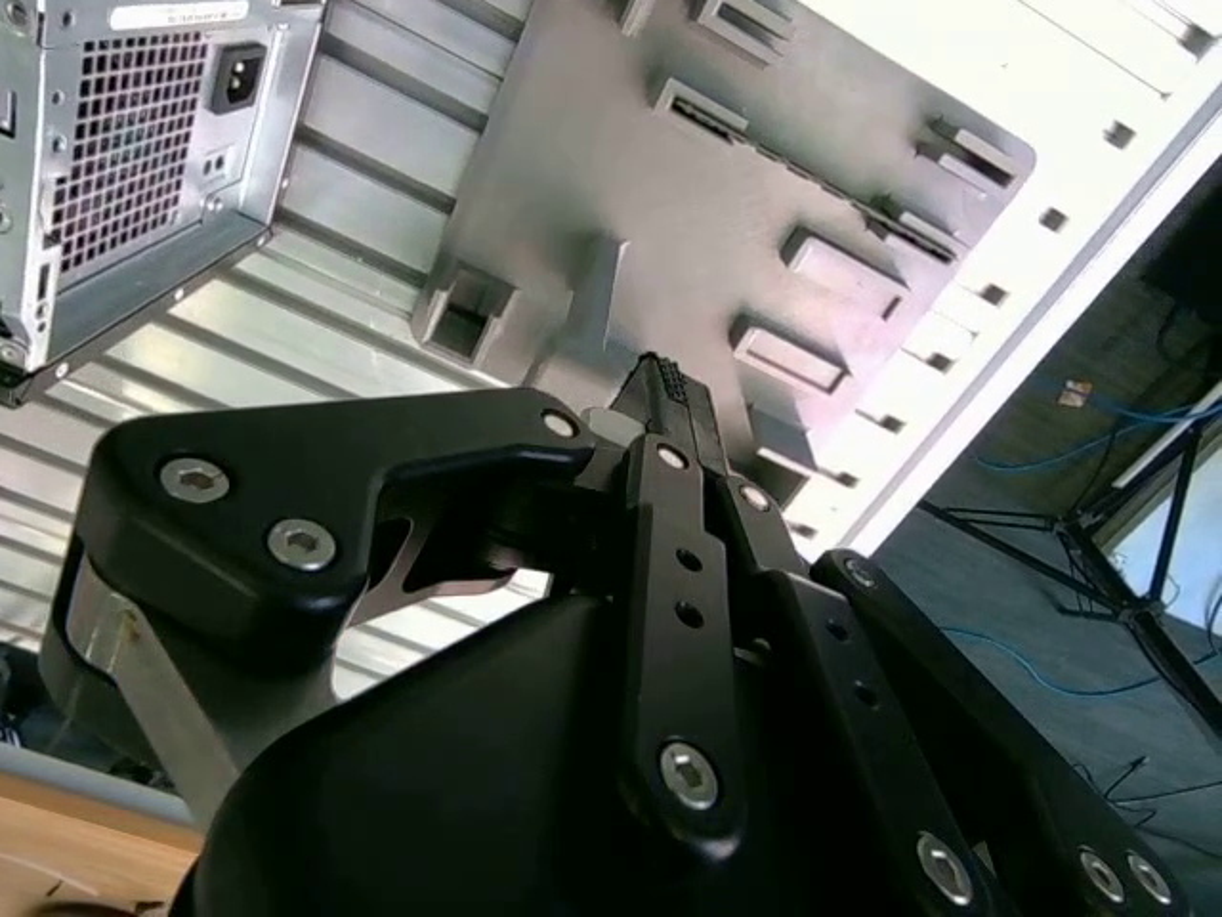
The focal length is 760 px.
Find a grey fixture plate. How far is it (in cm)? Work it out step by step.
Position in the image: (587, 157)
Endpoints: (489, 127), (931, 303)
Span in pixels = √((931 − 489)² + (303 − 127)²) = 476 px
Physical span ≈ 21.6 cm
Distance = focal length × physical span ÷ span in pixels = 760 × 21.6 ÷ 476 = 34.5 cm
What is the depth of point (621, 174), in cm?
32.9
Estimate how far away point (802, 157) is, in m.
0.32
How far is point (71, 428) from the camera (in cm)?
41.8
